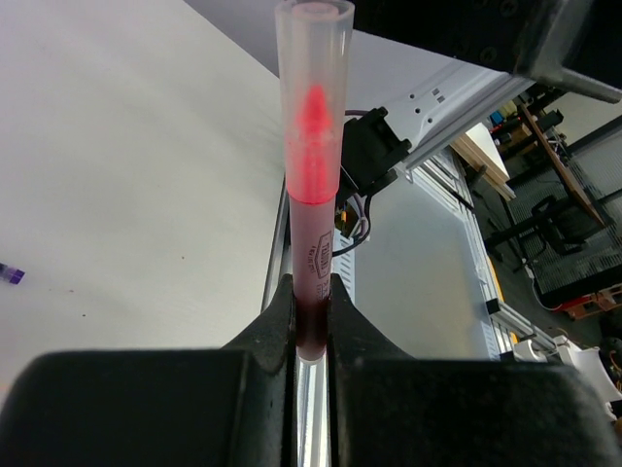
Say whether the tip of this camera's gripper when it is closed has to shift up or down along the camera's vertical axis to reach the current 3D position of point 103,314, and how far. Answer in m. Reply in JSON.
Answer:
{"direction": "down", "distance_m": 0.041}

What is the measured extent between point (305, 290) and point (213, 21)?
681 millimetres

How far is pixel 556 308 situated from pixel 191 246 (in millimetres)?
4649

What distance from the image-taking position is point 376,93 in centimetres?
75.3

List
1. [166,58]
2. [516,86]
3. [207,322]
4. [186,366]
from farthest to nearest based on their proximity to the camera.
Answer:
1. [516,86]
2. [166,58]
3. [207,322]
4. [186,366]

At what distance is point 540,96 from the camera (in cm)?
409.0

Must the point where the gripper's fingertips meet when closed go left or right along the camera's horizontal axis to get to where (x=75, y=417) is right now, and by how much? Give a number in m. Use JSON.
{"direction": "left", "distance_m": 0.018}

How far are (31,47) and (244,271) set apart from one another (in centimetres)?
29.1

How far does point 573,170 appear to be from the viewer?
411.9 centimetres

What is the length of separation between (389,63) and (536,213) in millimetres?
3696

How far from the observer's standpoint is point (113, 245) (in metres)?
0.32

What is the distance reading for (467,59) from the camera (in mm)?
133

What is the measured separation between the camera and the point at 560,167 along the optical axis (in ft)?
9.80

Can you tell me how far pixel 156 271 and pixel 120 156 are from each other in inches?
4.81

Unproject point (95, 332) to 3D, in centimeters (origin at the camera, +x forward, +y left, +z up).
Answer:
(27.5, 16.1, -7.1)

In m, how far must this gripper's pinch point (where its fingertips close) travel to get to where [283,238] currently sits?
0.32

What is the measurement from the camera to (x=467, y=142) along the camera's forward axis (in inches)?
41.70

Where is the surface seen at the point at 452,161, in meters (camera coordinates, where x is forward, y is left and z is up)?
(1.108, -0.396, 0.217)

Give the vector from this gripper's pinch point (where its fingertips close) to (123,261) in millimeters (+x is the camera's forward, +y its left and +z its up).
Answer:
(166, 159, -3)

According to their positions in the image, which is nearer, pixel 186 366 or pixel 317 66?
pixel 186 366

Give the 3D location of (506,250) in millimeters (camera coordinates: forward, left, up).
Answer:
(3963, -1991, -159)

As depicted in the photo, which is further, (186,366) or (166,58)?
(166,58)

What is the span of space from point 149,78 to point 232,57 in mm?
188

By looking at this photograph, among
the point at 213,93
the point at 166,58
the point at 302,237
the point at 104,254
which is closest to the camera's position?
the point at 302,237

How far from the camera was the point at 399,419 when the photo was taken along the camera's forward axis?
0.123 ft

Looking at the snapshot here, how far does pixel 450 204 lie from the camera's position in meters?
0.93
